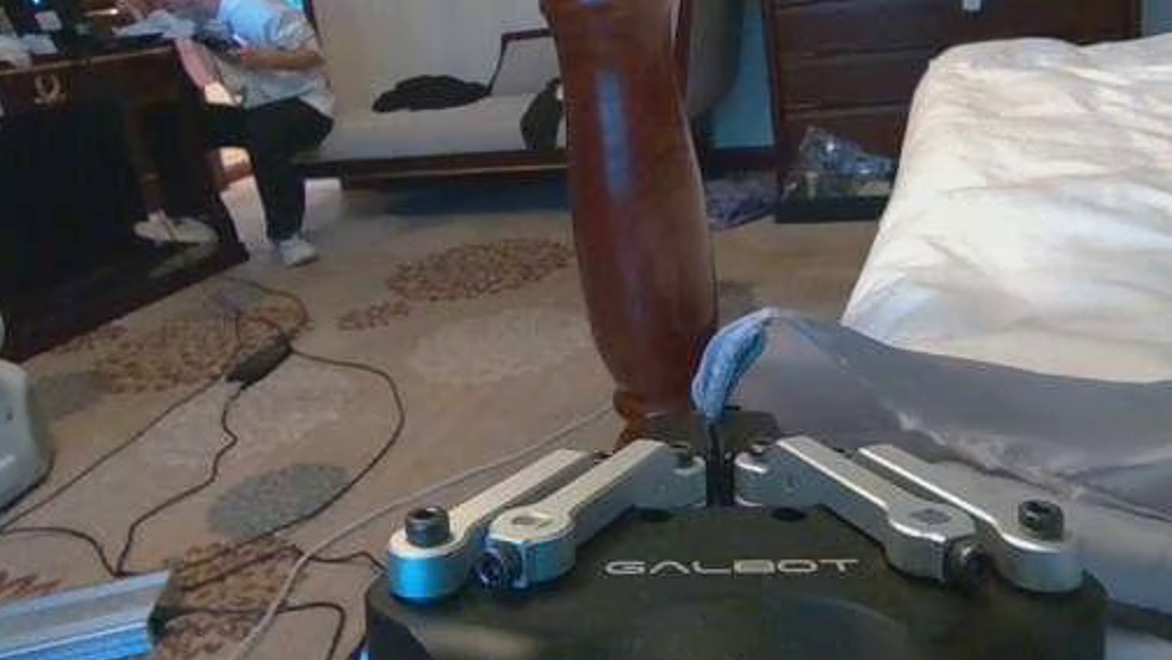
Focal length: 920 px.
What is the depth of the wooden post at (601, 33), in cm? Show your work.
Real span ~ 7.8 cm
Edge pixels: (554, 40), (670, 23)
Span in pixels = sqrt((670 - 554)**2 + (40 - 23)**2) = 117 px
Distance = focal length * real span / span in pixels = 920 * 7.8 / 117 = 61.3 cm
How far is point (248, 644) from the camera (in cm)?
126.8
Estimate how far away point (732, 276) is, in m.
2.541
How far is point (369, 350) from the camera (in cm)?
230.5
